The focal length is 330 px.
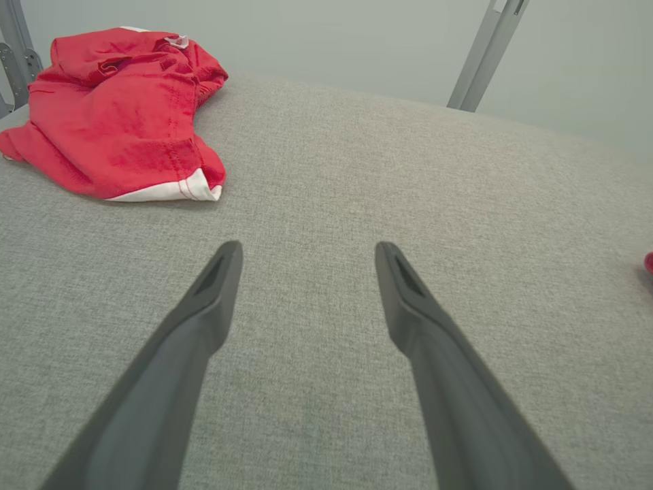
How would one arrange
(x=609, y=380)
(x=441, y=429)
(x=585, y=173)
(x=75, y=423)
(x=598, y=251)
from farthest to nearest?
(x=585, y=173) > (x=598, y=251) > (x=609, y=380) > (x=75, y=423) > (x=441, y=429)

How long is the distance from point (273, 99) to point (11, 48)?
0.663 metres

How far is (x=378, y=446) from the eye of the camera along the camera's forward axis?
0.146 m

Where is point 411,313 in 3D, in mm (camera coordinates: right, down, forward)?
(21, 17, 85)

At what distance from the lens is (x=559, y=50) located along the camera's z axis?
679 millimetres

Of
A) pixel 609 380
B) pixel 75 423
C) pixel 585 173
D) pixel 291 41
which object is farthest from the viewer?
pixel 291 41

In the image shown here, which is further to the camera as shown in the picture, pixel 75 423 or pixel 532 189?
pixel 532 189

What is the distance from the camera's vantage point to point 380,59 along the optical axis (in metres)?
0.674

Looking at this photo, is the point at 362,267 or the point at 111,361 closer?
the point at 111,361

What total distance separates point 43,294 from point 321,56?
66.5 centimetres

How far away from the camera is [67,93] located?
262 mm

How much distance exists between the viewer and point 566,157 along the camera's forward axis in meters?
0.355

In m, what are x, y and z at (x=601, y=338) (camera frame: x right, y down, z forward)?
(0.159, 0.054, 0.201)

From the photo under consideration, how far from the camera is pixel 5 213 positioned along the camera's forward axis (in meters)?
0.175

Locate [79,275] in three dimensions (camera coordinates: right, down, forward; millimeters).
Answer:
(-128, 16, 161)

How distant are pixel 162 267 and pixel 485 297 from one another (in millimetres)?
186

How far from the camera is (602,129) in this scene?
31.80 inches

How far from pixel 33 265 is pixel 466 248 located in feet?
0.839

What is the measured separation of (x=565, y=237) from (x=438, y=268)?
0.119 meters

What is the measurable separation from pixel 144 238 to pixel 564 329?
247 mm

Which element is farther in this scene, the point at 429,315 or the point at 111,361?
the point at 111,361

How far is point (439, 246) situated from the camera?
0.735 feet

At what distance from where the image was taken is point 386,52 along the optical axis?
66.6 centimetres
